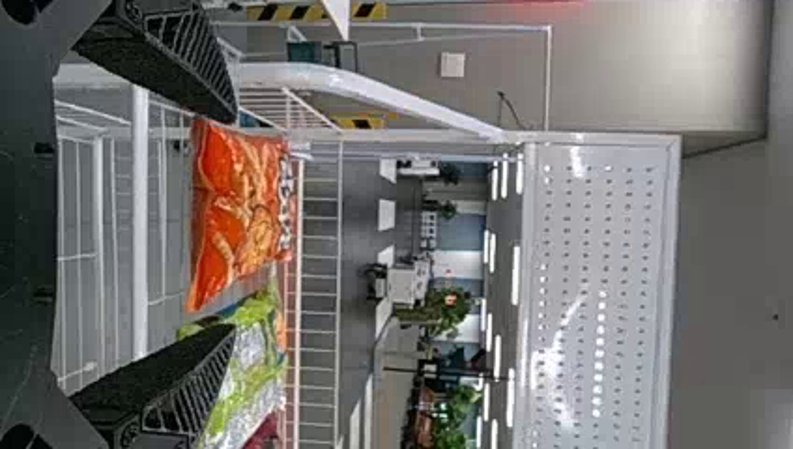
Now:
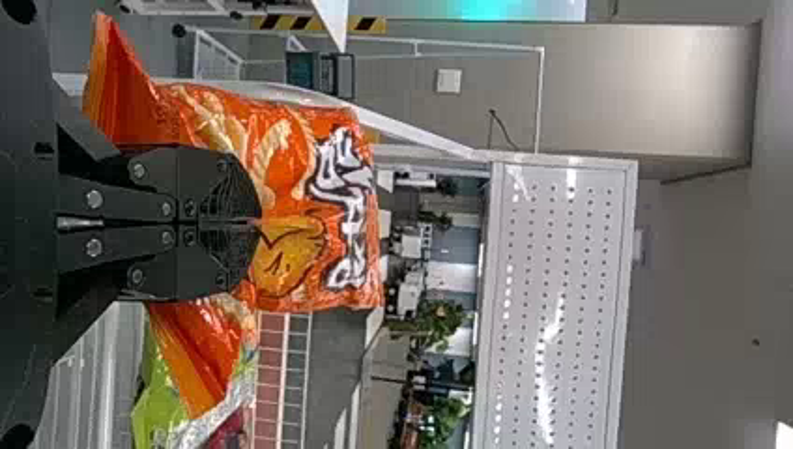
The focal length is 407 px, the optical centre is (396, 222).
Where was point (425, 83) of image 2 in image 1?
[428, 68]
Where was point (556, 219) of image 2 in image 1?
[594, 201]
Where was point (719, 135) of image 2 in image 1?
[732, 108]
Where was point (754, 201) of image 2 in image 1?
[771, 174]
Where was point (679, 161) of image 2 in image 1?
[692, 137]
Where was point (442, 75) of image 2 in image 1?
[445, 59]
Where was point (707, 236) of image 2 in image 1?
[722, 212]
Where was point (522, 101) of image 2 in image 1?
[529, 83]
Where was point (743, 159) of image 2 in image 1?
[758, 132]
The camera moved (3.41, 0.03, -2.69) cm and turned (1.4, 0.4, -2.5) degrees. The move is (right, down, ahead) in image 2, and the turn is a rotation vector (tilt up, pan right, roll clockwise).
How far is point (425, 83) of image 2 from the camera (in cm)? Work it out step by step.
Same point in image 1: (428, 68)
Lens distortion: small
Corrected for the turn = (428, 68) rotated by (-1.4, -0.4, 2.5) degrees = (431, 81)
Parallax in x = 431 - 425 = 6 px, too small to triangulate
Depth by eye ≈ 219.7 cm
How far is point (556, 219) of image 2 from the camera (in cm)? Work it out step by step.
Same point in image 1: (594, 201)
Lens distortion: small
Corrected for the turn = (594, 201) rotated by (-1.4, -0.4, 2.5) degrees = (591, 220)
Parallax in x = 591 - 556 = 35 px
Pixels from centre = 591 - 396 = 195 px
Depth = (focal length * move right - pixels from centre * move ahead) / parallax = (407 * 3.41 - 195 * (-2.69)) / 35 = (1387.87 - (-524.55)) / 35 = 1912.42 / 35 = 54.6 cm
